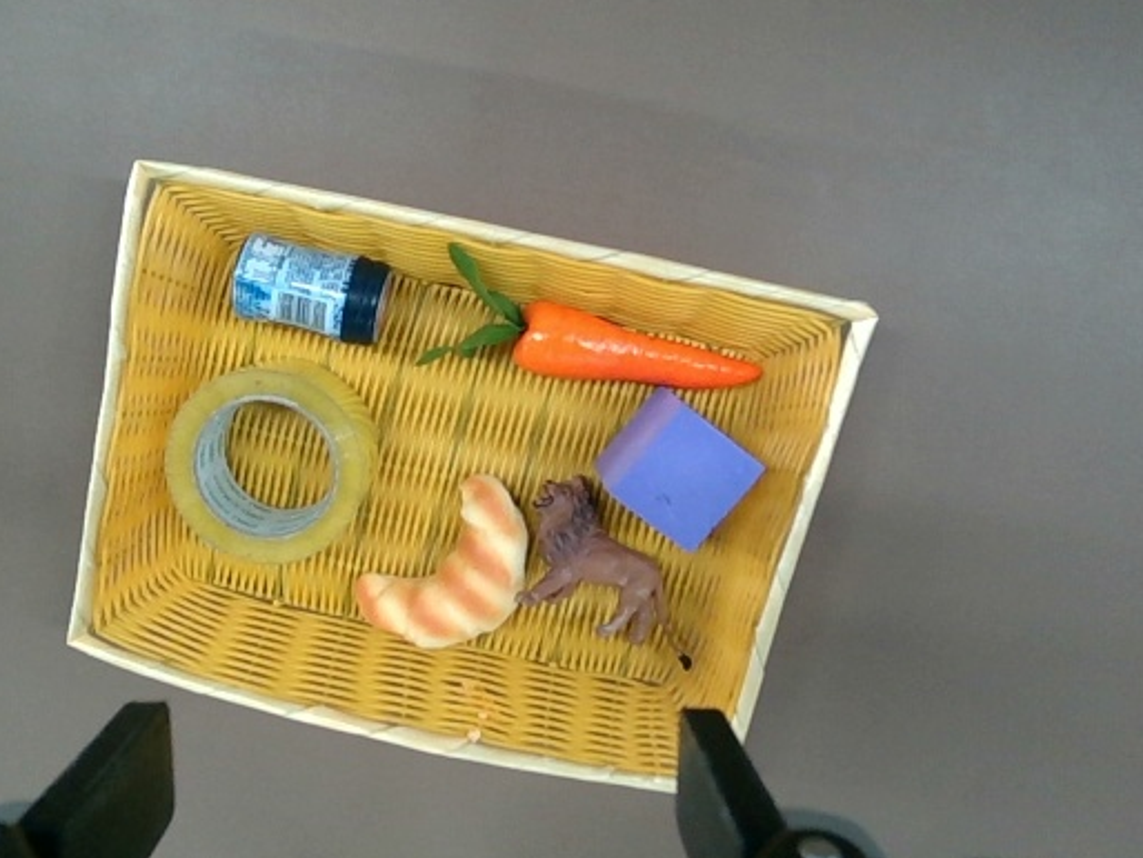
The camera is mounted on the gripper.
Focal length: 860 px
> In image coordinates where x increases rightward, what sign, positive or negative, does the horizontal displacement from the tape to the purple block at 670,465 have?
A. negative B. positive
B. positive
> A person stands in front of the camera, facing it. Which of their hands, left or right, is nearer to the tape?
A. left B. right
B. right
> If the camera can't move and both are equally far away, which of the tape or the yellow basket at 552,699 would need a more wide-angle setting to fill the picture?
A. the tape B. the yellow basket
B. the yellow basket
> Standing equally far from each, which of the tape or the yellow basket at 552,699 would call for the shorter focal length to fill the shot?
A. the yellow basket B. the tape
A. the yellow basket
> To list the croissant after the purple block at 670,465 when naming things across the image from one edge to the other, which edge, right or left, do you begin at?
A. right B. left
A. right
